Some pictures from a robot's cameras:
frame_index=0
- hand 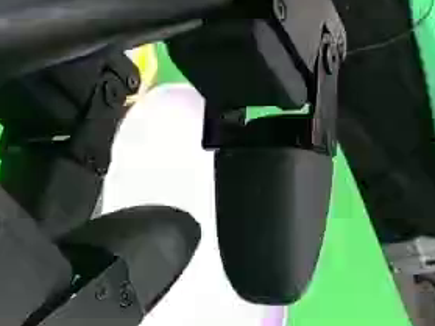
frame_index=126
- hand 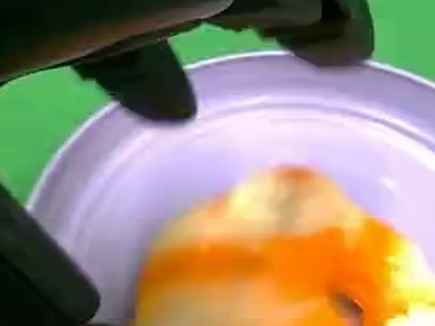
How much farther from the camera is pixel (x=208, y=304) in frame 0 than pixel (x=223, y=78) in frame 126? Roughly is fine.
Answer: 101 millimeters
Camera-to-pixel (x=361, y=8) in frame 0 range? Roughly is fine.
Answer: 996 millimeters
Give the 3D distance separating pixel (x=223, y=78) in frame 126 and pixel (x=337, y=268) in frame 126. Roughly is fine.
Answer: 117 millimeters
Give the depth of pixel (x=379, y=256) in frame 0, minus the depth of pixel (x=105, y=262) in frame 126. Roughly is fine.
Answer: 466 millimeters
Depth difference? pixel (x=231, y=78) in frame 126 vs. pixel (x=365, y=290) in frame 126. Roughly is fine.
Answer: 86 millimeters
